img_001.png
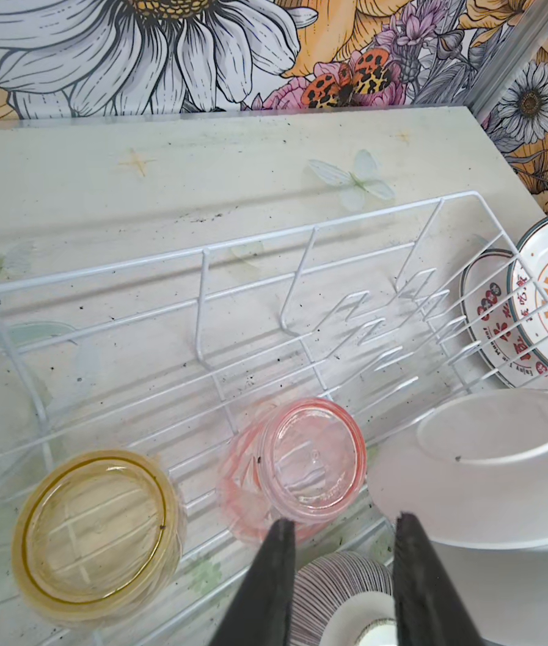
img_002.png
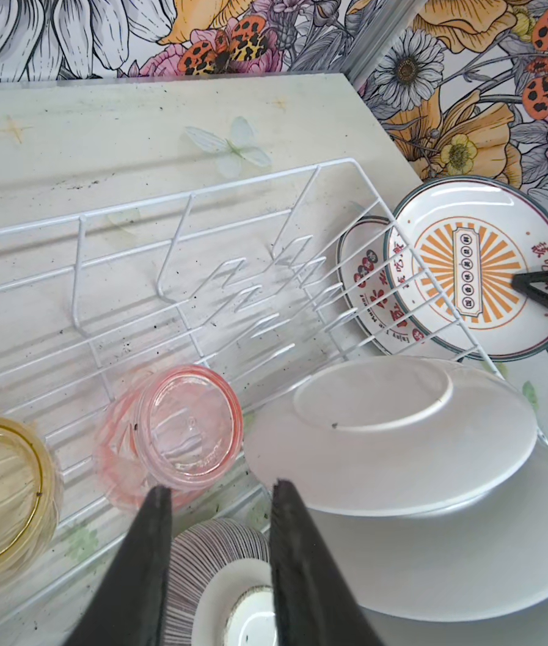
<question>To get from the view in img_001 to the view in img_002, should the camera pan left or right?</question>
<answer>right</answer>
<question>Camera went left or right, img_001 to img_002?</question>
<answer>right</answer>
